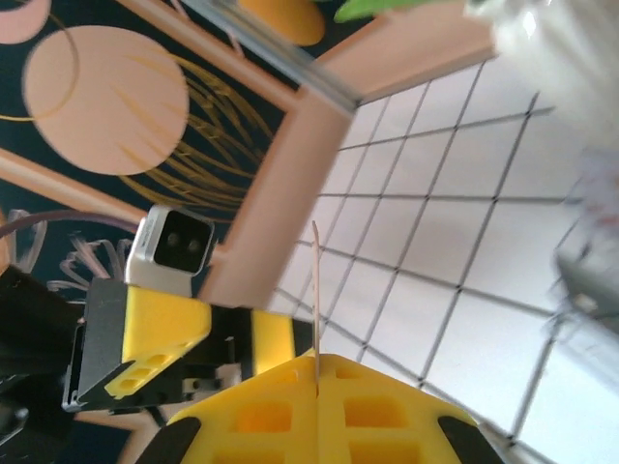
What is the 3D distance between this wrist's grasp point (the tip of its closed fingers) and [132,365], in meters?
0.116

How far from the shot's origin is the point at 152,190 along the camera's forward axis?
0.701 metres

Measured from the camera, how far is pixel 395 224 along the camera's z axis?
0.516 meters

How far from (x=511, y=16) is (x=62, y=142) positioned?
67.5cm

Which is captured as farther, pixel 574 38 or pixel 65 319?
pixel 65 319

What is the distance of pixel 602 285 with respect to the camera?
0.211m

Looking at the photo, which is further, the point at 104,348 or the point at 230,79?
the point at 230,79

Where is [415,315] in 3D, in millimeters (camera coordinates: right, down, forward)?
(116, 87, 418)

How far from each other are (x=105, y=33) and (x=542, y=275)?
73.8 cm

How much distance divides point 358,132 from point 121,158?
1.420 feet

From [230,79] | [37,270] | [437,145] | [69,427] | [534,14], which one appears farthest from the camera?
[230,79]

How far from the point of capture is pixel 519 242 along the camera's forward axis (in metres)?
0.350

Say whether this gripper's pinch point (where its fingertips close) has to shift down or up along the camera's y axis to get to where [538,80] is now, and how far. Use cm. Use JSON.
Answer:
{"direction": "up", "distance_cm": 14.3}

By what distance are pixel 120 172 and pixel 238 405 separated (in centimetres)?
70.3

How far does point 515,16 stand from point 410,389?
24.7cm

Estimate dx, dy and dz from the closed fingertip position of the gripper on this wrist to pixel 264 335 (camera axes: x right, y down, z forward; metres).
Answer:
(-0.034, 0.037, 0.181)

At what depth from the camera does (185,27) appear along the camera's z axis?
69.4 centimetres

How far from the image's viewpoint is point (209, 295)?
2.483 feet

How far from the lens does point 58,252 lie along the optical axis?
646 mm

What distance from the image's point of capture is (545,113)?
15.09 inches

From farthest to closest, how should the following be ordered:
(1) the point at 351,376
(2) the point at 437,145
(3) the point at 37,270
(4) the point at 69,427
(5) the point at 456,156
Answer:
(3) the point at 37,270 → (2) the point at 437,145 → (5) the point at 456,156 → (4) the point at 69,427 → (1) the point at 351,376

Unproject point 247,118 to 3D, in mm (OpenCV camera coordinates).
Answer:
(-123, -234, 758)

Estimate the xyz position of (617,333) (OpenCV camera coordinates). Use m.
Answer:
(0.185, 0.058, 0.227)

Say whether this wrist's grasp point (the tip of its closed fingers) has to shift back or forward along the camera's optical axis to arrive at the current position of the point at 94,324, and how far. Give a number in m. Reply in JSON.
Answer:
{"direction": "forward", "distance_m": 0.093}

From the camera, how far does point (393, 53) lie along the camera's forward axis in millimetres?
632

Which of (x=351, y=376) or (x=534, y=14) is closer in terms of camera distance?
(x=351, y=376)

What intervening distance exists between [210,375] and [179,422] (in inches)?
8.98
